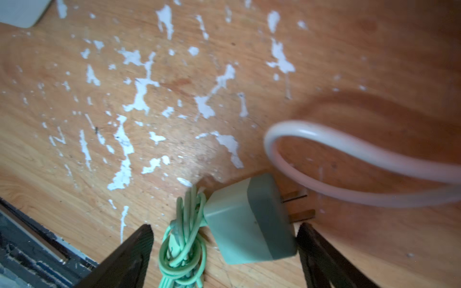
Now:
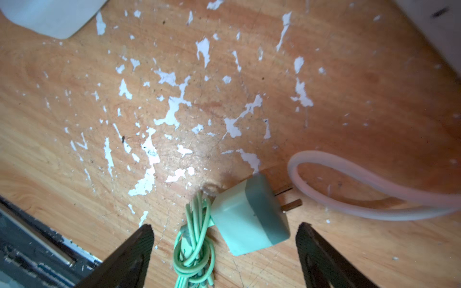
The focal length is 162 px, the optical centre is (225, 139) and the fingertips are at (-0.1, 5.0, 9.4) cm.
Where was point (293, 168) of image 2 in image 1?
[270, 146]
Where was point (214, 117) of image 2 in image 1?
[184, 97]
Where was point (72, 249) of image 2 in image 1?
[65, 247]
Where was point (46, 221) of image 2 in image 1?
[38, 220]
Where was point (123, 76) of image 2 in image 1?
[89, 61]
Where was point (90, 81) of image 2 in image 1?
[59, 70]
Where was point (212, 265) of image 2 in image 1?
[202, 267]
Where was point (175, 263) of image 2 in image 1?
[160, 263]
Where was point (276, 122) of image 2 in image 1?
[252, 95]
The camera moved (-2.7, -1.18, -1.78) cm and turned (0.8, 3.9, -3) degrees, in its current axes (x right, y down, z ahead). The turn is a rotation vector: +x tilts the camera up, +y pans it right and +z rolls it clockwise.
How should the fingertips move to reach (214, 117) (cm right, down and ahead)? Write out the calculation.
In image 1: (184, 97)
Lens distortion: small
With the camera's turn undone = (184, 97) rotated by (-0.8, -3.9, 3) degrees = (174, 96)
Disparity in x = 174 - 214 = -40 px
Pixels from centre = 174 - 225 = -51 px
Depth = (focal length * move right - pixels from centre * move ahead) / disparity = (162 * (-2.7) - (-51) * (-1.78)) / (-40) = (-437.4 - 90.78) / (-40) = -528.18 / (-40) = 13.2 cm
Right of the camera ≈ -0.9 cm
Down from the camera ≈ -1.6 cm
Offset = (right, down, depth) - fingertips = (-0.9, -1.6, 13.2) - (-0.1, 5.0, 9.4) = (-0.8, -6.6, 3.8) cm
Between the fingers? no
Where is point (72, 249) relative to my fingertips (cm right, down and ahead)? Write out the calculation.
In image 1: (65, 247)
Lens distortion: small
With the camera's turn undone = (65, 247) rotated by (-0.8, -3.9, 3) degrees = (34, 249)
Disparity in x = 34 - 72 = -38 px
Pixels from centre = 34 - 225 = -191 px
Depth = (focal length * move right - pixels from centre * move ahead) / disparity = (162 * (-2.7) - (-191) * (-1.78)) / (-38) = (-437.4 - 339.98) / (-38) = -777.38 / (-38) = 20.5 cm
Right of the camera ≈ -19.4 cm
Down from the camera ≈ 13.2 cm
Offset = (right, down, depth) - fingertips = (-19.4, 13.2, 20.5) - (-0.1, 5.0, 9.4) = (-19.3, 8.2, 11.1) cm
Between the fingers? no
